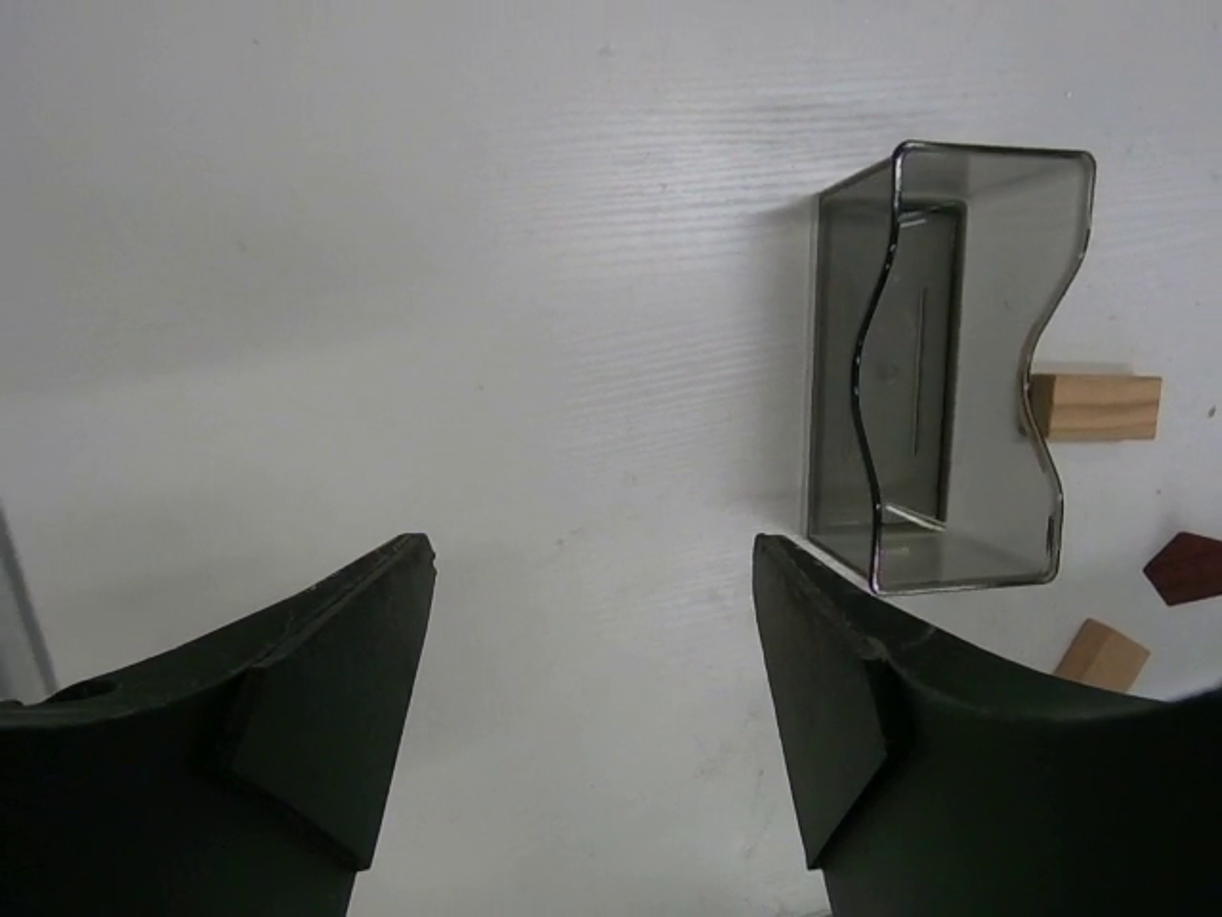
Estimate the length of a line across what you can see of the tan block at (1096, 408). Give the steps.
True size ≈ 3.1 cm
Edge pixels: (1096, 373), (1096, 442)
Size in pixels = 442 − 373 = 69 px
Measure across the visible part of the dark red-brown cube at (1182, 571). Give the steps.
True size ≈ 3.7 cm
Edge pixels: (1182, 532), (1182, 602)
Size in pixels = 602 − 532 = 70 px
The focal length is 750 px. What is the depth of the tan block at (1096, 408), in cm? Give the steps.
Depth = focal length × true size ÷ size in pixels = 750 × 3.1 ÷ 69 = 33.7 cm
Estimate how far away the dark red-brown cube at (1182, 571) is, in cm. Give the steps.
Depth = focal length × true size ÷ size in pixels = 750 × 3.7 ÷ 70 = 39.6 cm
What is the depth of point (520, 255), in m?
0.291
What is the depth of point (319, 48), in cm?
26.6
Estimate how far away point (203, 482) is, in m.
0.281
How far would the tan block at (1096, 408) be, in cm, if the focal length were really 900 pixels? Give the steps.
Depth = focal length × true size ÷ size in pixels = 900 × 3.1 ÷ 69 = 40.4 cm
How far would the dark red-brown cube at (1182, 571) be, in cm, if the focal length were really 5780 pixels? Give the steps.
Depth = focal length × true size ÷ size in pixels = 5780 × 3.7 ÷ 70 = 305.5 cm
